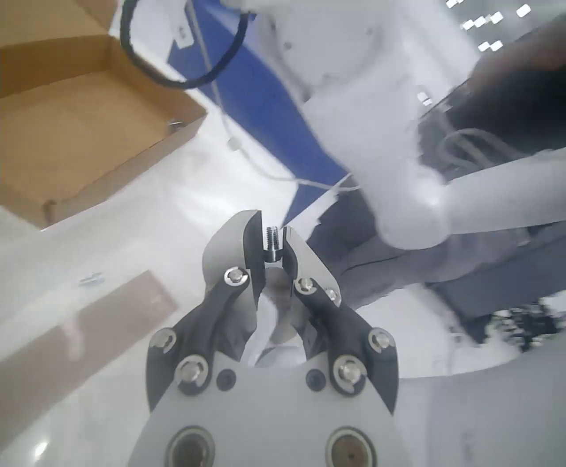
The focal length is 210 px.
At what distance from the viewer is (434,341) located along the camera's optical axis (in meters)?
1.95

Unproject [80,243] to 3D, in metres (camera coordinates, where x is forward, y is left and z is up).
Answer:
(0.234, 0.224, -0.011)

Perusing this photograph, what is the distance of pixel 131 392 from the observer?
7.79 inches

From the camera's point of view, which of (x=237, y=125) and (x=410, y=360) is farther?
(x=410, y=360)

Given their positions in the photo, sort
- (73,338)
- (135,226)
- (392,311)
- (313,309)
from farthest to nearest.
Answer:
(392,311), (135,226), (73,338), (313,309)

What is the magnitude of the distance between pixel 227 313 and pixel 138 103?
0.48m

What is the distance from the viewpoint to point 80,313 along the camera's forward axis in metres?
0.20

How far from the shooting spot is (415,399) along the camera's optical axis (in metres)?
0.23

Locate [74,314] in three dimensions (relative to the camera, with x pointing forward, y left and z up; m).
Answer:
(0.201, 0.202, -0.081)

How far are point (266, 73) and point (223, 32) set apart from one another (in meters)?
0.16

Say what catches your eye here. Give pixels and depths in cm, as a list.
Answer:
- brown label (88, 323): 20.4 cm
- small silver threaded bolt (272, 250): 12.5 cm

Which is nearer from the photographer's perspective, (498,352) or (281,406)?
(281,406)

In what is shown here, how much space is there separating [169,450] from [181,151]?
0.44 meters

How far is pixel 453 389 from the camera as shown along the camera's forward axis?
0.21 meters

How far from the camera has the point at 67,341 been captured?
187 mm

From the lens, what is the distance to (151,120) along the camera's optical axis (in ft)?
1.26

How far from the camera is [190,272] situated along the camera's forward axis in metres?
0.30

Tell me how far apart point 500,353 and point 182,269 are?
3956 mm
